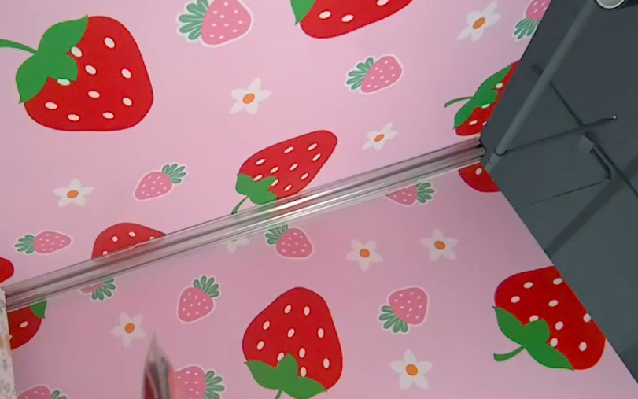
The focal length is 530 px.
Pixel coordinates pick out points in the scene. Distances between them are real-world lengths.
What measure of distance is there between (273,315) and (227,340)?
91 mm

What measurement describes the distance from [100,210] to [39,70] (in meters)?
0.29

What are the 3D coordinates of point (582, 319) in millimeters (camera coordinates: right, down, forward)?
(409, 190, 989)

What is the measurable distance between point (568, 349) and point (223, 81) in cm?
67.9

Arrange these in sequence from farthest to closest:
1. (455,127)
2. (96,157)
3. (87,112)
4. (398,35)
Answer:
(455,127) > (398,35) > (96,157) > (87,112)

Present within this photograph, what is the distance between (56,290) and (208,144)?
1.306 ft

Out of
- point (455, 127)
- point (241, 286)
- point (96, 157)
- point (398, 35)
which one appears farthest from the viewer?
point (455, 127)

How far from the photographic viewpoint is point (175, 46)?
66.5cm

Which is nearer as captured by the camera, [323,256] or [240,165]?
[240,165]

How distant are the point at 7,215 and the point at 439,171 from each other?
804mm

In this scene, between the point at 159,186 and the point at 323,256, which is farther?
the point at 323,256

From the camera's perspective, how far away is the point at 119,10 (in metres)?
0.59

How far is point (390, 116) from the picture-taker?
980mm

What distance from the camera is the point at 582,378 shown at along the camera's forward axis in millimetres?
934

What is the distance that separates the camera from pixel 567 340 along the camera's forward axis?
966 mm

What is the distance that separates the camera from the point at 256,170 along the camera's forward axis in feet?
3.05

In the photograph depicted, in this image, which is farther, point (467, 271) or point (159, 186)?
point (467, 271)

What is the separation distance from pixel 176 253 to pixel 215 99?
32.7 cm

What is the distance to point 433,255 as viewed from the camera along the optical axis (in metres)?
1.03

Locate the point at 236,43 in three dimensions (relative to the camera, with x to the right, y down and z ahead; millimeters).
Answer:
(-115, -189, 705)

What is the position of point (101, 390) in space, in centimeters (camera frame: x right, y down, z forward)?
(-37.1, 30.6, 81.9)

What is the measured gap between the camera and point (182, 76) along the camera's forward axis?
27.69 inches

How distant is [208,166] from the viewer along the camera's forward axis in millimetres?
868
